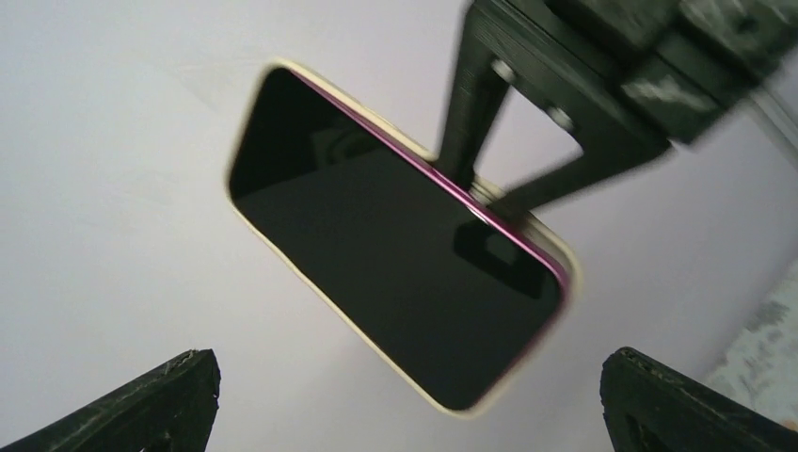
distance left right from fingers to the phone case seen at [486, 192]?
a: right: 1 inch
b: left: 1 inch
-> a: right: 1 inch
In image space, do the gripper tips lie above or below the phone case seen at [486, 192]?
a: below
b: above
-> a: below
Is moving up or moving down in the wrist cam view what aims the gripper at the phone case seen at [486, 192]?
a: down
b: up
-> b: up
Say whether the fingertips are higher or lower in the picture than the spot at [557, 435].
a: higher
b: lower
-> a: higher
